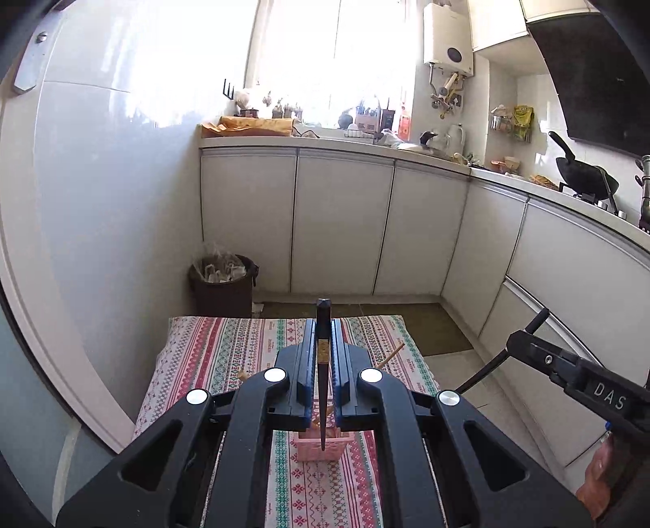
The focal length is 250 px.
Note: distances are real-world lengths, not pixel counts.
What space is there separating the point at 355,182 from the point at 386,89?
37.72 inches

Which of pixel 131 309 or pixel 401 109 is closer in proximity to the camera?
pixel 131 309

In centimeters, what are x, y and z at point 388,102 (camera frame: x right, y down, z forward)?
(41.4, -107.7, 135.9)

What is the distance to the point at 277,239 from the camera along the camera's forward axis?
40.97 inches

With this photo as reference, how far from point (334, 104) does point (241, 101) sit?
1.921ft

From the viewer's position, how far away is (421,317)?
120.0cm

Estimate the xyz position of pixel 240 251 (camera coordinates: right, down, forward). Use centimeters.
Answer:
(-36.8, -6.3, 104.6)

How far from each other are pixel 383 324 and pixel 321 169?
0.633m

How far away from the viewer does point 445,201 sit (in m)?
1.040

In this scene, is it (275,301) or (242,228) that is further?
(275,301)

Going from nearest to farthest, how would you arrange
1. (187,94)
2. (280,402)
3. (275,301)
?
(280,402), (187,94), (275,301)

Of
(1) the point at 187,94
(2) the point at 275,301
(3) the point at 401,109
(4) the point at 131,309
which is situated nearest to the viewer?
(4) the point at 131,309

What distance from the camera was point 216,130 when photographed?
2.641 ft

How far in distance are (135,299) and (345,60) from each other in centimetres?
174.1

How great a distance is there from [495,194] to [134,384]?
4.525 ft

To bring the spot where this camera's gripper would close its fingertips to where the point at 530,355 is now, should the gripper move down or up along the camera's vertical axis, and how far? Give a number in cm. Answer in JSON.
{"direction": "down", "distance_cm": 2.2}

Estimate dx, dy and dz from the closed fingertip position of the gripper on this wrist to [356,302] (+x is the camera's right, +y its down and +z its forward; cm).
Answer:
(15.8, 15.1, 110.8)

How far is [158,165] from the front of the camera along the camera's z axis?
0.552m

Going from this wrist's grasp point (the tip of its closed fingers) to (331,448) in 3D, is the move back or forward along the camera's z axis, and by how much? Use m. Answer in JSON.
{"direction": "forward", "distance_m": 0.138}

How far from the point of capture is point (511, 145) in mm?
1122

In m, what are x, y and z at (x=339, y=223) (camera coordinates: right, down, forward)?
(0.058, -0.174, 1.040)

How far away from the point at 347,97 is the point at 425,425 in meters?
1.732

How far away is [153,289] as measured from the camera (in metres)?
0.585

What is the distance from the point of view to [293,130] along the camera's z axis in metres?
1.034

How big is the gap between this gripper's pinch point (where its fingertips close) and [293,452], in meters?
0.326

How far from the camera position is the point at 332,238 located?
106.6cm
